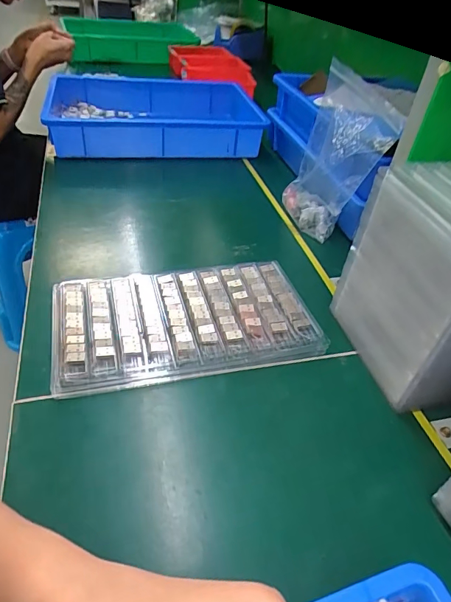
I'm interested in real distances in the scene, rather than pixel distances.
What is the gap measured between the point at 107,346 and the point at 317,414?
0.228 metres

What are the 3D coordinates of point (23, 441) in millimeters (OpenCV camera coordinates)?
(-180, 125, 372)

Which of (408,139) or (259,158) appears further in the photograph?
(259,158)

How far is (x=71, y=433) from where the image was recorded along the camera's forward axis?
378 mm

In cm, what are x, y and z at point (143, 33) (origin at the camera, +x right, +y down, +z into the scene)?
(-24.7, -80.4, 125.5)

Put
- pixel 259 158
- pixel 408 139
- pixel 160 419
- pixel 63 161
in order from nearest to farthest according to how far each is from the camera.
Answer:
pixel 160 419
pixel 408 139
pixel 63 161
pixel 259 158

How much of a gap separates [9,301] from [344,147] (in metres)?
1.174

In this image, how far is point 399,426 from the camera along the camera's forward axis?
16.91 inches

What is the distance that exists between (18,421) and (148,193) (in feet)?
1.504

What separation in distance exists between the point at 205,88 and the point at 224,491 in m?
0.939

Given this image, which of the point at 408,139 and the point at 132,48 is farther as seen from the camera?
the point at 132,48

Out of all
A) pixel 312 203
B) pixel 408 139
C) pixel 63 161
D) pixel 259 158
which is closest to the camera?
pixel 408 139

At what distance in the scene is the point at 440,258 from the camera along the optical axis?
48.2cm

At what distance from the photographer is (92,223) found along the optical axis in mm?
664

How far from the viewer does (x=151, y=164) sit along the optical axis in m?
0.835

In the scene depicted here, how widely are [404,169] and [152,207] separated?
0.419 m

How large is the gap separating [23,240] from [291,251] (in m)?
0.894

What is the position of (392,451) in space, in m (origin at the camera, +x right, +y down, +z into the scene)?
(0.162, 0.147, 0.406)

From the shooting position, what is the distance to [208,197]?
759mm

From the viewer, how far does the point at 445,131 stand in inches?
16.38

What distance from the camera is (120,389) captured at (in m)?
0.422

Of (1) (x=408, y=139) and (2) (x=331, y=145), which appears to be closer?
(1) (x=408, y=139)

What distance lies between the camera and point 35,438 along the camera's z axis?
37.4 cm
